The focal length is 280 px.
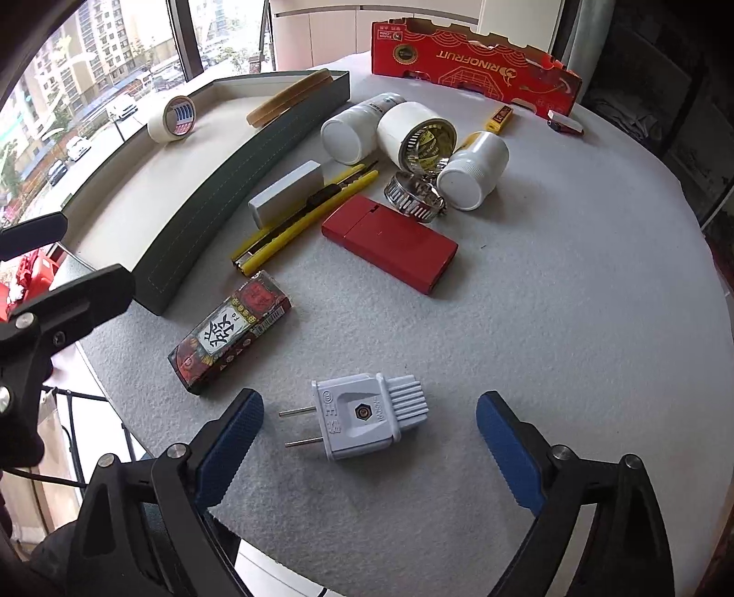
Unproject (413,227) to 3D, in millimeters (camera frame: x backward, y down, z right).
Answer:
(-144, -46, 23)

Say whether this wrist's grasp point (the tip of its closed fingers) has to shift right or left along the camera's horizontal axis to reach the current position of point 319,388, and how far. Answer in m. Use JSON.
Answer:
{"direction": "left", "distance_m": 0.020}

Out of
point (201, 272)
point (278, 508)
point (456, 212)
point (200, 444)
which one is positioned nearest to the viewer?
point (200, 444)

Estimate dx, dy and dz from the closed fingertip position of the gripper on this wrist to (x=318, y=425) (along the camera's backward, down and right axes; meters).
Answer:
(0.019, 0.009, -0.023)

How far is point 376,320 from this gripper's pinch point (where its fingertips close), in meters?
0.034

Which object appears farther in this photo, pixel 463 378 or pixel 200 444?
pixel 463 378

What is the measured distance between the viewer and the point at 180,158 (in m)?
0.193

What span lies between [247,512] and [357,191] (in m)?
0.185

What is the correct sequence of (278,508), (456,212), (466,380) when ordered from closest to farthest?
1. (278,508)
2. (466,380)
3. (456,212)

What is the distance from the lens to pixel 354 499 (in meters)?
0.096

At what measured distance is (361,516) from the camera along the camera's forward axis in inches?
3.65

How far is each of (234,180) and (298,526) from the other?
0.189 m

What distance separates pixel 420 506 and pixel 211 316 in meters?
0.125

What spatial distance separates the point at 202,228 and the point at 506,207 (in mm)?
196

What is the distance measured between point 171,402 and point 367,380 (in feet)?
0.323

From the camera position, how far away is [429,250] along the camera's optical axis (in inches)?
5.41

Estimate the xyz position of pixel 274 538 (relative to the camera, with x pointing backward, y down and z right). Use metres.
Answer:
(-0.086, 0.093, -0.040)

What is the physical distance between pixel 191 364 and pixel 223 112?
11.97 inches

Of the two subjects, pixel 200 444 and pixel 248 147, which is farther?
pixel 248 147

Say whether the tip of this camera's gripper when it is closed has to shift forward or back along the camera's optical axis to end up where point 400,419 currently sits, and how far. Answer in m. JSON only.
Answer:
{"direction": "back", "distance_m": 0.031}

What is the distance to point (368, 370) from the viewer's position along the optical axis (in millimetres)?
121

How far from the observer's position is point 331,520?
0.091 m

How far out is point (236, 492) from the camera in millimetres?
94

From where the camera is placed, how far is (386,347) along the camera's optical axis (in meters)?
0.126

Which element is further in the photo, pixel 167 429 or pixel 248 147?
pixel 248 147

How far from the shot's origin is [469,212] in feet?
0.543

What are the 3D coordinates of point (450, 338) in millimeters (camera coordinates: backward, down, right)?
(-128, 11, 38)
